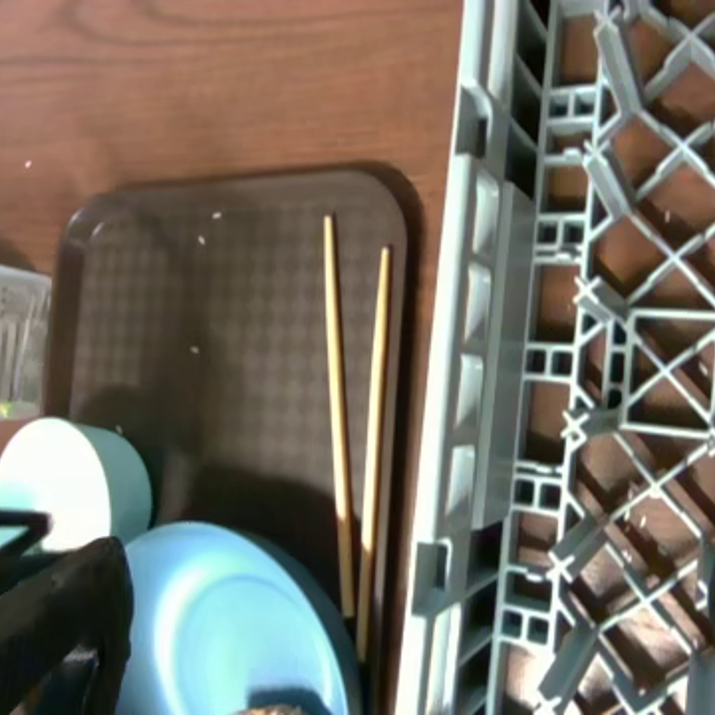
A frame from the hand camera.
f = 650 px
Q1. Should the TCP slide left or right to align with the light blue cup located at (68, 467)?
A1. left

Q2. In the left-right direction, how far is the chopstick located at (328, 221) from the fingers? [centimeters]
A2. 6.2 cm left

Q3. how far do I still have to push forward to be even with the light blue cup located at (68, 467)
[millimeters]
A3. 294 mm

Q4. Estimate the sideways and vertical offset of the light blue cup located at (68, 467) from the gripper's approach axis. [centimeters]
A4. 24.7 cm left; 18.2 cm down

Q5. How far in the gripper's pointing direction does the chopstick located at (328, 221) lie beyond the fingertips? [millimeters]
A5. 321 mm

